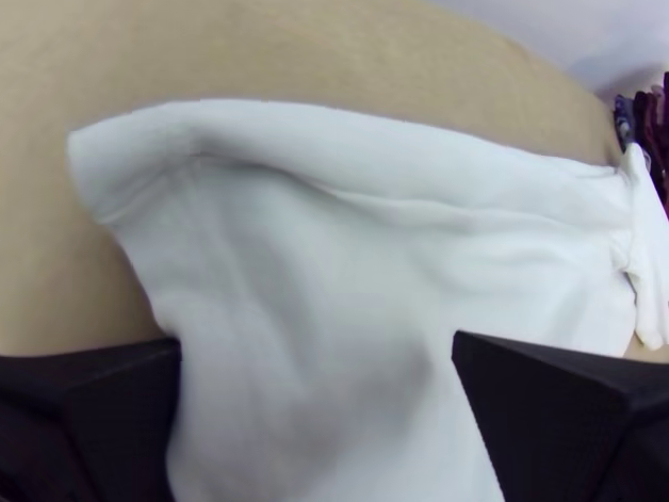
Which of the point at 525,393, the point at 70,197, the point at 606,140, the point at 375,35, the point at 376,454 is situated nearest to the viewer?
the point at 525,393

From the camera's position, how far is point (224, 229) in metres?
0.108

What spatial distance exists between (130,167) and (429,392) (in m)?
0.131

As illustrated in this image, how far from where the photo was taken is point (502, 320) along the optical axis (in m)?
0.160

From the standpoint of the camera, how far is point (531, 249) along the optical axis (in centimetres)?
18.0

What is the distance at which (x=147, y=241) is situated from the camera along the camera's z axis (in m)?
0.098

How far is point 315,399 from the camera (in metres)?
0.113

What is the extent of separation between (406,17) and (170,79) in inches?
6.52

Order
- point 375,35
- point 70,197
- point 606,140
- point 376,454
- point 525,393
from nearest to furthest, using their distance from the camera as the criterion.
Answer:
point 525,393, point 70,197, point 376,454, point 375,35, point 606,140

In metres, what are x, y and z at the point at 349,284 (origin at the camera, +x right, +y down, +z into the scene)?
(0.005, 0.012, 0.128)

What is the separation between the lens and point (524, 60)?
29.4 centimetres

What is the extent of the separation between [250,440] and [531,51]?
42.2 cm

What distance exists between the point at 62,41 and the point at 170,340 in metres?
0.126

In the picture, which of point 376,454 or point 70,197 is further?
point 376,454

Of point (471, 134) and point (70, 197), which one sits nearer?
point (70, 197)

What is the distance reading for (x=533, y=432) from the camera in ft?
0.213

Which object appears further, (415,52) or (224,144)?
(415,52)

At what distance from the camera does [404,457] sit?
12.2 cm

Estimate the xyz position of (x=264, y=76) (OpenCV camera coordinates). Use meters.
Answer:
(-0.030, -0.074, 0.142)

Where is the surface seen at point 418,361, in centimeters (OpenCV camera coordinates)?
(3.2, 4.2, 13.4)

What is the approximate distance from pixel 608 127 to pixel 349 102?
508 mm

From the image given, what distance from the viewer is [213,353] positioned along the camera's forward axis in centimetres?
9.9

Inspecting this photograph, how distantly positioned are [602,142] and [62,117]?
1.779 ft
